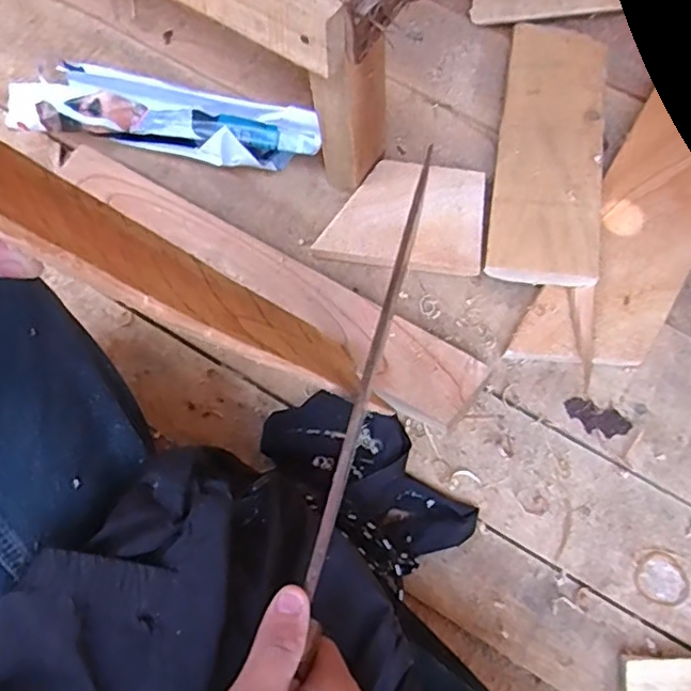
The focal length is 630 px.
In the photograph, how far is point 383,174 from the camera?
0.540 m

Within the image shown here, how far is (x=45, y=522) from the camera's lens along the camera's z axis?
0.289 meters

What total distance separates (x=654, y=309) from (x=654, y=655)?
0.833ft

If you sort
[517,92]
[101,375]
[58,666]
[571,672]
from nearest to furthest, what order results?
1. [58,666]
2. [101,375]
3. [571,672]
4. [517,92]

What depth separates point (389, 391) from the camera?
47.0 cm

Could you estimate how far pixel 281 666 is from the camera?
25.0cm

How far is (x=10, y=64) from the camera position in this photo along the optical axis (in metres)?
0.595

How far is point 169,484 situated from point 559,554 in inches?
11.60

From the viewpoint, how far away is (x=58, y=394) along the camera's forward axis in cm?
31.5

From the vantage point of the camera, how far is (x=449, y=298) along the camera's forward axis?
0.520 metres

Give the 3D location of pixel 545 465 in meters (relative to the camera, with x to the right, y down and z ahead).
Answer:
(0.154, 0.092, 0.483)

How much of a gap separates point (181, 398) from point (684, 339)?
0.411 meters

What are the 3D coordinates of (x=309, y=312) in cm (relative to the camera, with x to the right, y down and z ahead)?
(-2.9, -2.6, 49.4)

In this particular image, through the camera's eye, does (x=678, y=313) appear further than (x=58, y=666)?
Yes

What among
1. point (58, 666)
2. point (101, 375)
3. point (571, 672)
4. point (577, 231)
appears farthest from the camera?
point (577, 231)

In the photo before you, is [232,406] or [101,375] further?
[232,406]

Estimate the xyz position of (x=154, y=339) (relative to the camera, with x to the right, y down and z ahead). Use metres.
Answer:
(-0.157, -0.005, 0.517)

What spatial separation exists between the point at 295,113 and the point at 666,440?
15.83 inches

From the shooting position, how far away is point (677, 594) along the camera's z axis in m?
0.453

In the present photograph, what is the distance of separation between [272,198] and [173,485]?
30.0 cm

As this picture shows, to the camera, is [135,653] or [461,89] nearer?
[135,653]

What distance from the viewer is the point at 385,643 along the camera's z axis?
31.4cm

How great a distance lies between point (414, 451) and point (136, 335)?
246mm
